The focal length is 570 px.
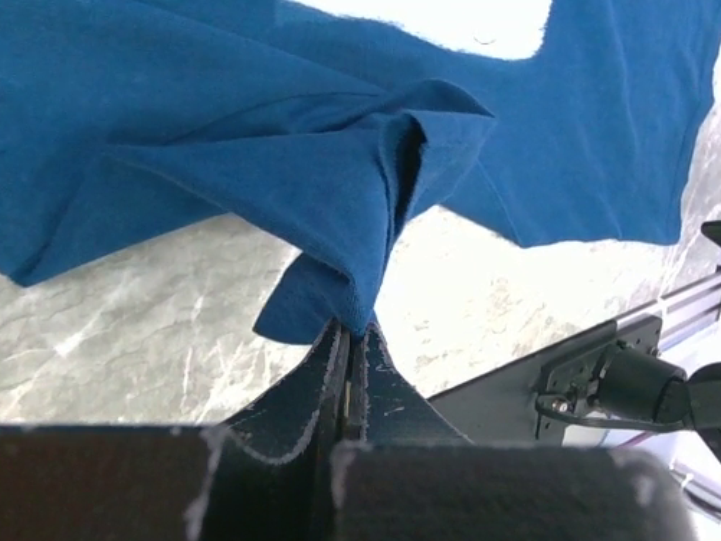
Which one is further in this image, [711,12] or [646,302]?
[646,302]

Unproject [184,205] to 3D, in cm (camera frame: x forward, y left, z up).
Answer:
(22.3, 6.9, 2.6)

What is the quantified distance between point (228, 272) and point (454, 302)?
0.525 ft

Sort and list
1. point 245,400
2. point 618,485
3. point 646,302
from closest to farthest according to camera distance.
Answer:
point 618,485
point 245,400
point 646,302

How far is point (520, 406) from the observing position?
445mm

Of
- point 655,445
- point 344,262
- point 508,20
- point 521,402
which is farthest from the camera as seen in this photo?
point 655,445

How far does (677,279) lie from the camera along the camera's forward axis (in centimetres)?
58.3

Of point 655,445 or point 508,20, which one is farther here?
point 655,445

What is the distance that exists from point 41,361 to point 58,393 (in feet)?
0.051

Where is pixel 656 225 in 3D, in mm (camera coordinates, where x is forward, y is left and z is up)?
(503, -271, 41)

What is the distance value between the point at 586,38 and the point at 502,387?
0.252m

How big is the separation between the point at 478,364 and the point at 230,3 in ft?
0.920

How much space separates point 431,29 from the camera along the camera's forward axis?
0.922ft

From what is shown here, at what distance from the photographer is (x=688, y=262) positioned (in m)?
0.591

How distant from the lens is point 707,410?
1.360 feet

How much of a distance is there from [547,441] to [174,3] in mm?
440

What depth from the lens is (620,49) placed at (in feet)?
1.264

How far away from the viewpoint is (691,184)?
1.769 ft

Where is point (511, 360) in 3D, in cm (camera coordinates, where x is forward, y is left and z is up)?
(42.2, -11.4, -6.8)

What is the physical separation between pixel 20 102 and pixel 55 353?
0.093 metres

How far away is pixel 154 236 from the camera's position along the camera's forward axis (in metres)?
0.221

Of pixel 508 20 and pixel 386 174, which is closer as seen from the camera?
pixel 386 174

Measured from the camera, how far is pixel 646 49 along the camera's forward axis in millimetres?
411
